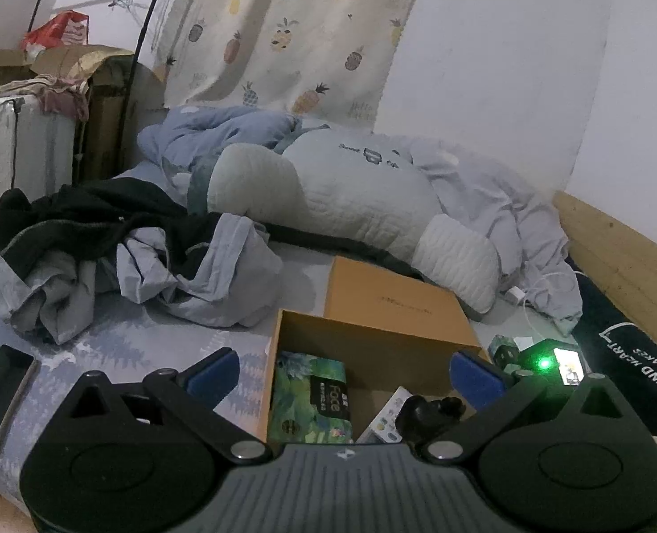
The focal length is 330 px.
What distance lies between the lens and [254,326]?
0.491 meters

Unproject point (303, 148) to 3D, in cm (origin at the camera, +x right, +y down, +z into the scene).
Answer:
(-5.9, -27.1, 73.2)

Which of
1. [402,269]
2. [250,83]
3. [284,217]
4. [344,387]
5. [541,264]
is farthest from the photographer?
[250,83]

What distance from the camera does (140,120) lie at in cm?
123.8

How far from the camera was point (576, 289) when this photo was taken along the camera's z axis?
85.5 centimetres

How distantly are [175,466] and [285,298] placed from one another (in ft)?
1.759

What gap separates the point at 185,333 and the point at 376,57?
1258 millimetres

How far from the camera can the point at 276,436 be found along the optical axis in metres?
0.284

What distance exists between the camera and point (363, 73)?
3.913ft

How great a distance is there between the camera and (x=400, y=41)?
1126mm

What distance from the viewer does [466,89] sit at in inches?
46.78

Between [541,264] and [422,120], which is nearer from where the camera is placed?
[541,264]

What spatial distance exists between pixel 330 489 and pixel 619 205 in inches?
59.32

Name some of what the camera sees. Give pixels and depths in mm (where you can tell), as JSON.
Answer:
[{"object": "phone", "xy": [4, 388]}, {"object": "large plush pillow", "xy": [338, 192], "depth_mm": 705}, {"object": "tissue pack", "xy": [310, 397], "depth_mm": 337}]

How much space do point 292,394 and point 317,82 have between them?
1240 millimetres

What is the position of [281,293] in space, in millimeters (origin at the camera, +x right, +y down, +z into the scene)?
(-84, 48, 594)

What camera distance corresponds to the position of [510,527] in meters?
0.035

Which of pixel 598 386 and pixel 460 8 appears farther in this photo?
pixel 460 8
